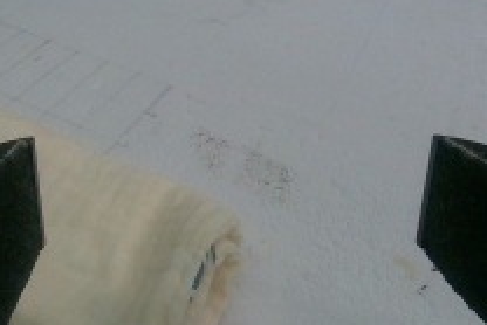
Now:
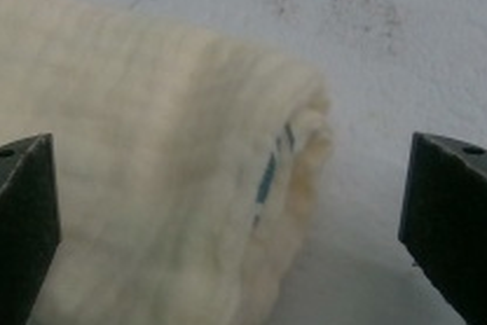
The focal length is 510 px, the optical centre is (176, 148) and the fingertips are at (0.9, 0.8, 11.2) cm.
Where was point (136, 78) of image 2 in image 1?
[120, 206]
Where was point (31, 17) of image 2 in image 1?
[53, 157]
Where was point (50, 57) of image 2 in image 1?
[62, 185]
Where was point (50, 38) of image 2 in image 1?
[63, 172]
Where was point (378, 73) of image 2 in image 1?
[270, 214]
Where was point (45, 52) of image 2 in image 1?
[59, 182]
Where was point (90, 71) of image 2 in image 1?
[90, 199]
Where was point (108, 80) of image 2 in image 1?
[102, 206]
